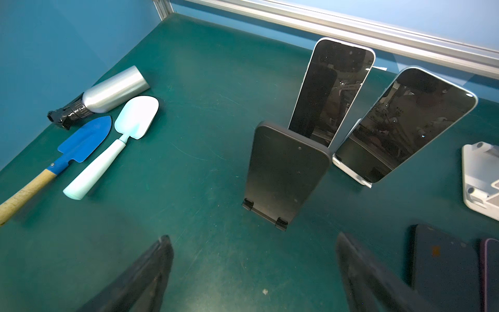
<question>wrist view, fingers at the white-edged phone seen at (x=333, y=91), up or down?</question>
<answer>up</answer>
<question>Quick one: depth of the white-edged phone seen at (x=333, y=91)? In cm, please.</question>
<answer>23.4 cm</answer>
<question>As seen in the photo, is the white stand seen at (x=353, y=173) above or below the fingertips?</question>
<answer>above</answer>
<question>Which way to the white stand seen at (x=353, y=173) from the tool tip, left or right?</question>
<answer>right</answer>
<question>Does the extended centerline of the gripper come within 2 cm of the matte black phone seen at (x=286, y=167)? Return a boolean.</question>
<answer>false</answer>
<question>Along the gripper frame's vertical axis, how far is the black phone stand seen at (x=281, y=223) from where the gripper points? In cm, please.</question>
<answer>11.4 cm down</answer>
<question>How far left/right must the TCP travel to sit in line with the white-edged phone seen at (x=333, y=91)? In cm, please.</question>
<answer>11.4 cm right</answer>
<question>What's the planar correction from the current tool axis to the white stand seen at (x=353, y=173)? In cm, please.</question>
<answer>16.4 cm right and 7.4 cm down</answer>
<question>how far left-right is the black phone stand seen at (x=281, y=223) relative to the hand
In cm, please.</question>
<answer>4.5 cm right</answer>
